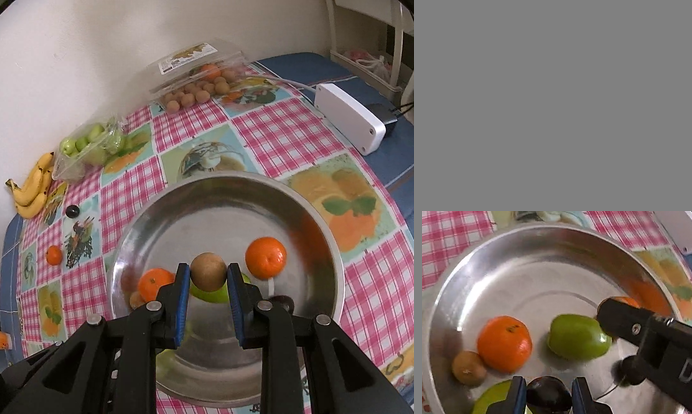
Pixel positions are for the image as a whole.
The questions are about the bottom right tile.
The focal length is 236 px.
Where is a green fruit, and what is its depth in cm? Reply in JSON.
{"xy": [577, 337], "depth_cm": 17.8}
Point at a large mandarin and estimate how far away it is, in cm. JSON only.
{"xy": [504, 343], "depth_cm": 16.0}
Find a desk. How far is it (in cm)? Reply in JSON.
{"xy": [427, 235], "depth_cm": 21.5}
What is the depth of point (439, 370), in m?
0.152
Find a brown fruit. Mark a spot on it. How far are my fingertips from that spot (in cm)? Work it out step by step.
Where the fingertips would meet: pixel (545, 381), depth ≈ 13.1 cm
Brown fruit: pixel (469, 368), depth ≈ 16.0 cm
Forward = object depth - fingertip depth = 16.0 - 13.1 = 2.9 cm
Right of the fingertips ≈ -5.5 cm
Down from the fingertips ≈ -0.1 cm
Total distance = √(forward² + right² + down²) = √(2.9² + (-5.5)² + (-0.1)²) = 6.2 cm
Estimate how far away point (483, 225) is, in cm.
23.6
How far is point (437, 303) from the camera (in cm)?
16.1
